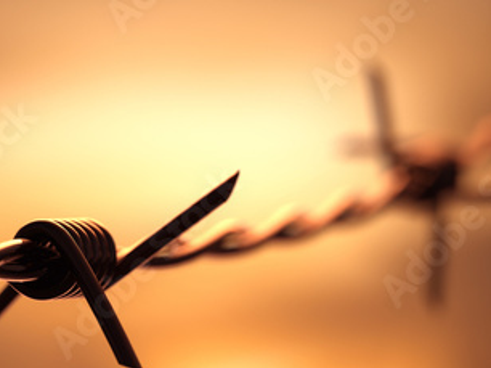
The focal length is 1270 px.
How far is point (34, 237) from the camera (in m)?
0.159
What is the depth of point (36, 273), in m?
0.160
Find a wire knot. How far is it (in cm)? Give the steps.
Location: (63, 264)
Opposite edges: (12, 283), (114, 241)
Size in the image = sqrt((114 - 12)^2 + (283 - 241)^2) = 110 px
Actual size ≈ 1.4 cm
Distance = focal length * actual size / size in the image = 1270 * 1.4 / 110 = 16.2 cm
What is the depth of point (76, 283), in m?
0.160
